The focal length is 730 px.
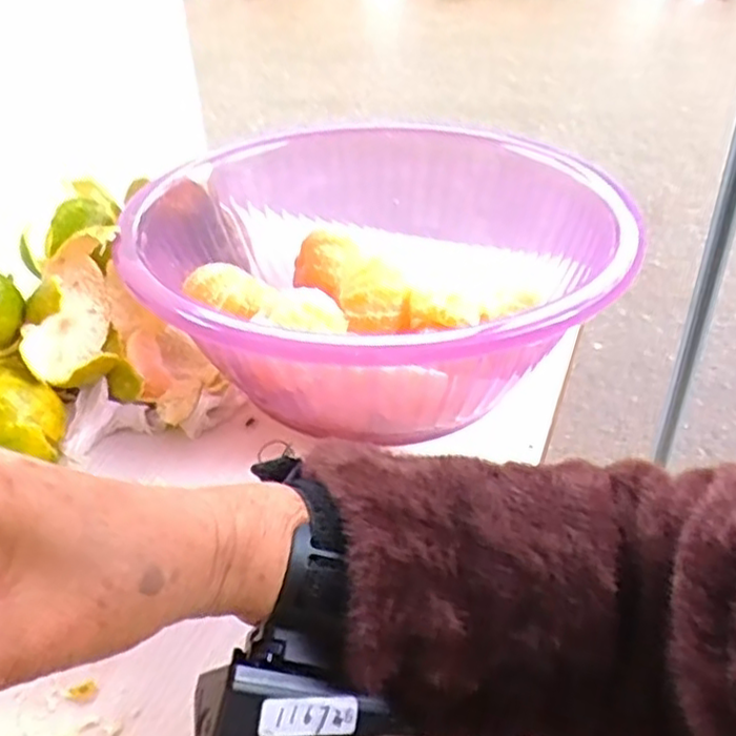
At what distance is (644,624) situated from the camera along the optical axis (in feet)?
0.96

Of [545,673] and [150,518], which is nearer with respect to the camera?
[150,518]

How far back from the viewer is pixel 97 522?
0.22 meters

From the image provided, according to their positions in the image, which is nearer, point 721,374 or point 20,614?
point 20,614

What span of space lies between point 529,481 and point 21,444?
274 mm

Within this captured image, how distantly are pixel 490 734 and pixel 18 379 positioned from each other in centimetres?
30.2

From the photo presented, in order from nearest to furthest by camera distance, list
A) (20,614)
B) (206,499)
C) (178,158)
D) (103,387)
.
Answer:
(20,614) → (206,499) → (103,387) → (178,158)

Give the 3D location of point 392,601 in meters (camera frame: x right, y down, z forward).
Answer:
(0.009, 0.081, 0.253)

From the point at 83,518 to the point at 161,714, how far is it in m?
0.14

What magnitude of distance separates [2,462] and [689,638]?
248 millimetres

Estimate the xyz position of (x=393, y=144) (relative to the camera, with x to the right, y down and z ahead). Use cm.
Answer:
(2.0, -17.0, 55.1)

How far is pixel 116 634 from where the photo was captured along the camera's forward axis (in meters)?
0.22

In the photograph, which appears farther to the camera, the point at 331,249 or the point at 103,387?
the point at 331,249

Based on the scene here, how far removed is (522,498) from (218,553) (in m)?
0.13

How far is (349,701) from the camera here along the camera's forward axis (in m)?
0.27

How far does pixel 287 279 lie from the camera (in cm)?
57.2

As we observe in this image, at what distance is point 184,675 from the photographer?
32.3 centimetres

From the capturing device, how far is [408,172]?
0.57 meters

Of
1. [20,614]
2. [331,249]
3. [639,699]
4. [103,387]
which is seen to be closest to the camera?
[20,614]

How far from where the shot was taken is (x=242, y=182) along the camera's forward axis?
1.776 ft

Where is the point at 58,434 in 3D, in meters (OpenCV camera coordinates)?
(-0.177, 0.038, 0.414)

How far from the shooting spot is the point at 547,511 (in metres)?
0.30

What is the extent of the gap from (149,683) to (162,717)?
0.02 m
